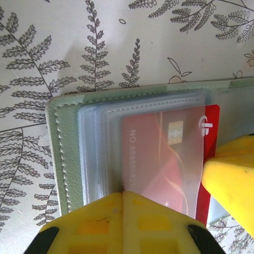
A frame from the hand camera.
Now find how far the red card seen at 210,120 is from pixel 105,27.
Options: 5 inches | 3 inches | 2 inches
3 inches
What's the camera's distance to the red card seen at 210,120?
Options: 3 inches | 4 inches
4 inches
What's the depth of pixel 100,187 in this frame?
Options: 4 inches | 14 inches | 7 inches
4 inches
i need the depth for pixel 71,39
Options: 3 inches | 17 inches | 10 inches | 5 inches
3 inches
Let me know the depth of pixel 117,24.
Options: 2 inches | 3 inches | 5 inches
3 inches
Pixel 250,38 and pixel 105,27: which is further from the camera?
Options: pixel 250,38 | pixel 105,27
pixel 250,38
